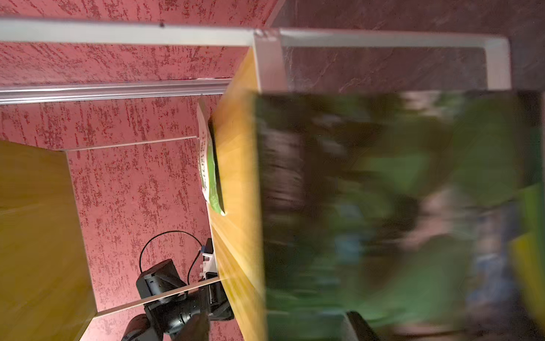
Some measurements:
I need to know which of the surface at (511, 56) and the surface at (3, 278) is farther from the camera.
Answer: The surface at (3, 278)
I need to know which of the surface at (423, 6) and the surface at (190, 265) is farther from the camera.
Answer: The surface at (190, 265)
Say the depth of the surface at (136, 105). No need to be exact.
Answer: About 73 centimetres
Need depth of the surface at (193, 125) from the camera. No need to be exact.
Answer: About 78 centimetres
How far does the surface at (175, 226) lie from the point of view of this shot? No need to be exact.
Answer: About 75 centimetres
